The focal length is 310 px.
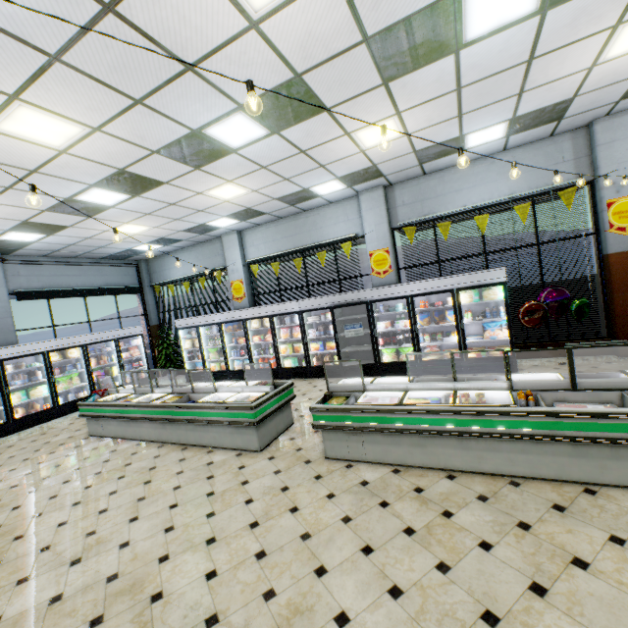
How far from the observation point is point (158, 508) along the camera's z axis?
3.90 metres

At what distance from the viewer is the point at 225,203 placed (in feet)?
26.2

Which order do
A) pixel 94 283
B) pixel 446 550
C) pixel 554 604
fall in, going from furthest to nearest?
pixel 94 283, pixel 446 550, pixel 554 604

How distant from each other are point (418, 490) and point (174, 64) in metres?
5.36

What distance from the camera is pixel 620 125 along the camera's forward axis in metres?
6.32

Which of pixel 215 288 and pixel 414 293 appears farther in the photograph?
pixel 215 288

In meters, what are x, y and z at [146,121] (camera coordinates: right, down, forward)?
(-2.27, -2.62, 4.27)

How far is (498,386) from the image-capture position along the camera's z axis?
12.6ft

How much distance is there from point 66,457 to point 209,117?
6642 millimetres

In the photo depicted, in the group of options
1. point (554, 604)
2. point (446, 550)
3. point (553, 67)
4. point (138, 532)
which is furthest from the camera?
point (553, 67)

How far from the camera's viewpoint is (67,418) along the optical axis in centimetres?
897

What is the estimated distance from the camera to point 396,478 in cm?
375

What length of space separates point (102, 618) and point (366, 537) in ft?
7.41

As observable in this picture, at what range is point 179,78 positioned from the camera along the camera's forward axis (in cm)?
360

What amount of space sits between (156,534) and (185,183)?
5947mm

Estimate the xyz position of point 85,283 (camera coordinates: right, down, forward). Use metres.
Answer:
(-8.21, -1.11, 11.30)

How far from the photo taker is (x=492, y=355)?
23.7 feet

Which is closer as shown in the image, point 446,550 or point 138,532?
point 446,550

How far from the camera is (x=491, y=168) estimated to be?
7.57 m

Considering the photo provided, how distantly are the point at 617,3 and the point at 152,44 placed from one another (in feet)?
16.7

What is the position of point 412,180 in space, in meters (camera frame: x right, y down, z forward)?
(2.63, -3.57, 8.37)

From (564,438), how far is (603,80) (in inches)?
228
